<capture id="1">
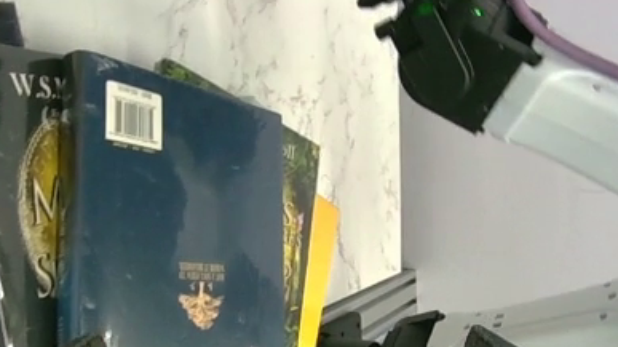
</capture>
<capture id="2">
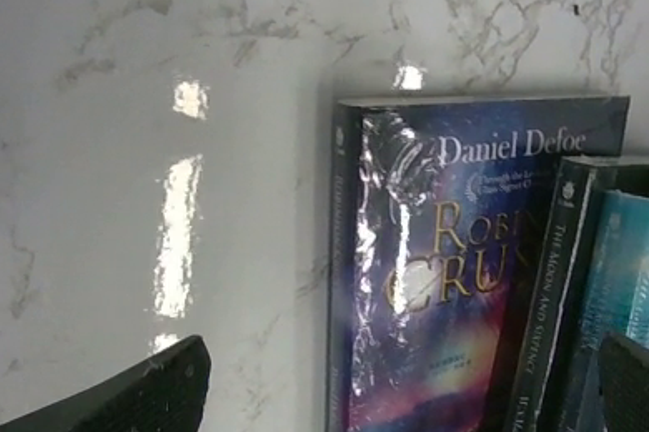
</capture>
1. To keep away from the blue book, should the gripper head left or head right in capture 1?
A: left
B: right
B
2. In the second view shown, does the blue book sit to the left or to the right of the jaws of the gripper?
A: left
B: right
B
